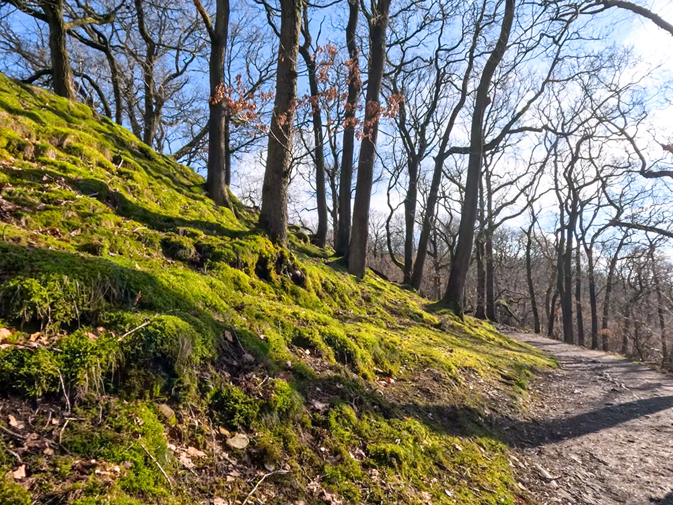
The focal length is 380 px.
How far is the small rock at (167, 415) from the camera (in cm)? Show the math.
Edges: (159, 404), (175, 423)
Physical size ≈ 16.4 cm
Size in the image = √((175 − 159)² + (423 − 404)²) = 25 px
Depth = focal length × physical size / size in the image = 380 × 16.4 / 25 = 249.3 cm
